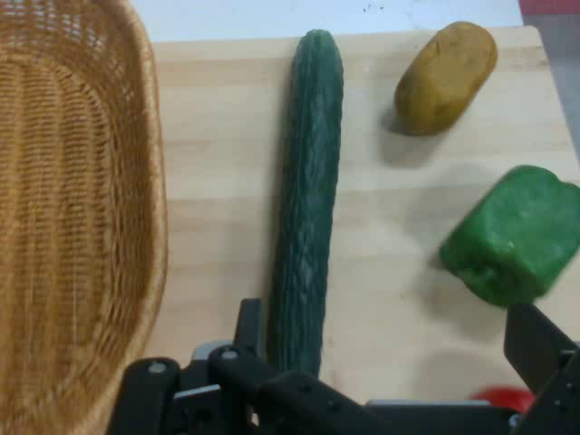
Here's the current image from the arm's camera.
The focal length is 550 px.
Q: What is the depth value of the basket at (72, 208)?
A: 0.380m
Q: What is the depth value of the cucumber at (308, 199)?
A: 0.349m
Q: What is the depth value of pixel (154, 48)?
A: 0.440m
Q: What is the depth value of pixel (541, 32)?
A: 0.488m
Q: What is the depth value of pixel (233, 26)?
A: 0.453m
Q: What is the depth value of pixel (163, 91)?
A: 0.424m
